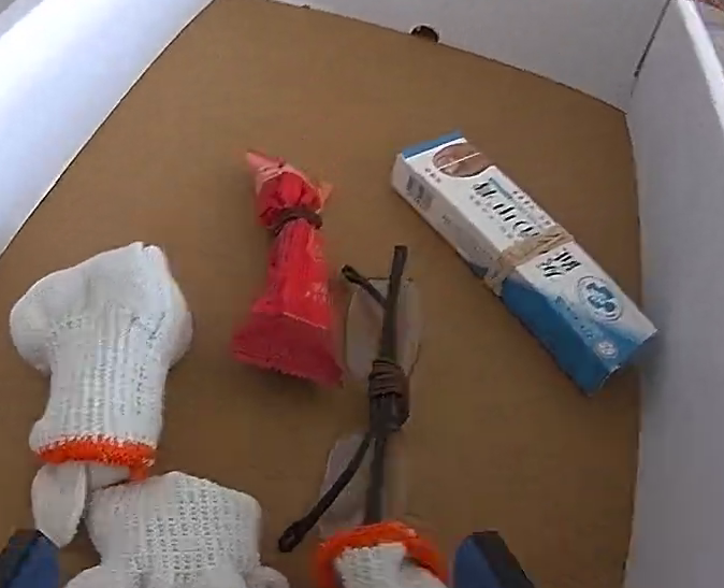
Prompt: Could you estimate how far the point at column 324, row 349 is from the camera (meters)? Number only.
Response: 0.224

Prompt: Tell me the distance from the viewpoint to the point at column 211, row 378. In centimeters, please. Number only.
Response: 23.1

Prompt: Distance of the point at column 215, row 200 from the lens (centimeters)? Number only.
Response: 28.2

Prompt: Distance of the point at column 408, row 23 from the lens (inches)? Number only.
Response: 15.4

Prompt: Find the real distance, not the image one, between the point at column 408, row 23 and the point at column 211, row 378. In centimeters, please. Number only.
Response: 26.8

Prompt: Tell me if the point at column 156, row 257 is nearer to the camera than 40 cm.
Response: yes

